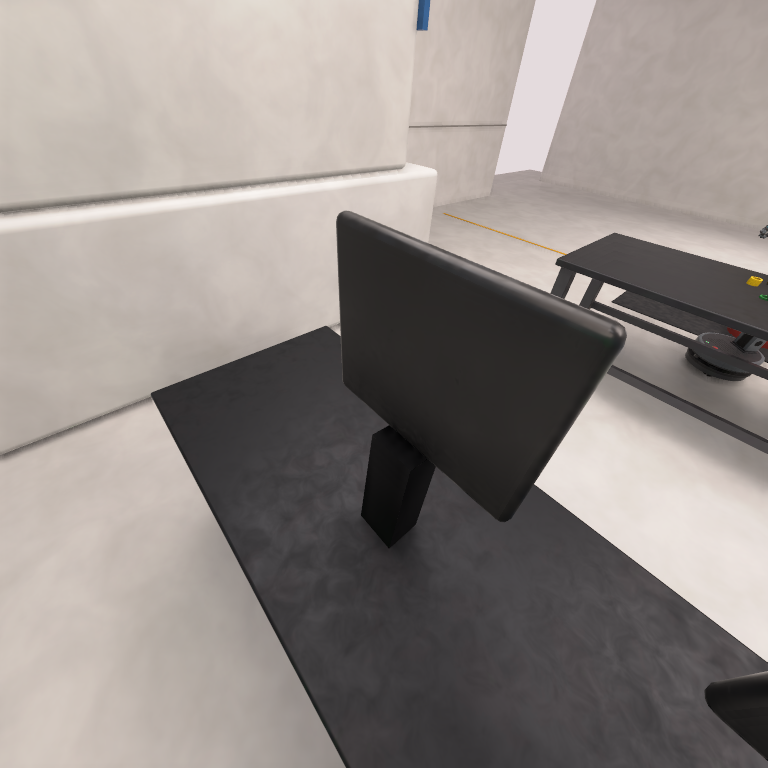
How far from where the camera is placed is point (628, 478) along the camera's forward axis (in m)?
1.988

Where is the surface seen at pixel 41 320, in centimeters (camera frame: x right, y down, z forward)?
(-171.5, -31.8, 166.8)

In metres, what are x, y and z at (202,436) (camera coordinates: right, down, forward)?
(-0.609, 0.176, 1.118)

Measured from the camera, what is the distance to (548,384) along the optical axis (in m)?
0.409

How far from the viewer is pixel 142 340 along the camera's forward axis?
6.644ft

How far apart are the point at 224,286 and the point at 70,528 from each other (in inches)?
60.10

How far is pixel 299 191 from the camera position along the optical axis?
2.181 metres

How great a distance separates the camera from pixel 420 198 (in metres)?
2.898

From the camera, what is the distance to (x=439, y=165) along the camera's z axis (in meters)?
5.828

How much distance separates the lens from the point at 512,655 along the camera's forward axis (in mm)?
726

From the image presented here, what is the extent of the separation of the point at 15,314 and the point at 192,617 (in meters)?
1.635

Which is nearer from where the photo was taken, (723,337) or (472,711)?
(472,711)

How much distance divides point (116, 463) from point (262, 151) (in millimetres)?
2009

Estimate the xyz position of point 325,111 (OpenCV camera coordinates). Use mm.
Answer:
(-372, -1732, 2117)

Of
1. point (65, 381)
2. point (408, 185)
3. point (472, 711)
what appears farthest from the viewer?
point (408, 185)

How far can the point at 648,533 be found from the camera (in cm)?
174.0

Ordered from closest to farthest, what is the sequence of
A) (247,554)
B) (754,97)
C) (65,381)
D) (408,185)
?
(247,554) → (65,381) → (408,185) → (754,97)

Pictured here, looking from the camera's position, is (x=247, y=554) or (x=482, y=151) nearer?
(x=247, y=554)

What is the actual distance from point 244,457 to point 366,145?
7.906 ft

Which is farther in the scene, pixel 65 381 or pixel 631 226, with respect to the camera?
pixel 631 226

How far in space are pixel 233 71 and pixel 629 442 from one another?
316.3 centimetres

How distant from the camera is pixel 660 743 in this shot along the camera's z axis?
0.638 m

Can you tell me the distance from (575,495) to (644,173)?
8651 mm
